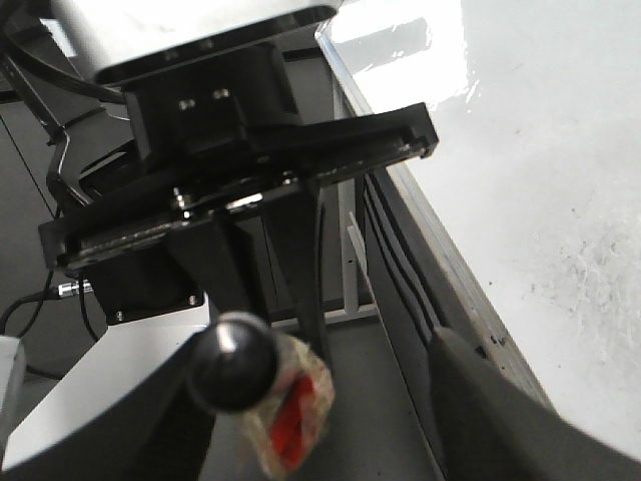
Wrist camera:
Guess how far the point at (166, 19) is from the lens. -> 4.7 inches
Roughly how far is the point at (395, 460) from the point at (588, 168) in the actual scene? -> 37.2 inches
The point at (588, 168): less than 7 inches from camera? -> No
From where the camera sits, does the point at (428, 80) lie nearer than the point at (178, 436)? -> No
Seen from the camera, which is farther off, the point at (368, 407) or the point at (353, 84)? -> The point at (368, 407)
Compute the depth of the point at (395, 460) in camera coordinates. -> 42.9 inches
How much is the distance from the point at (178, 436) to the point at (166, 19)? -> 3.7 inches
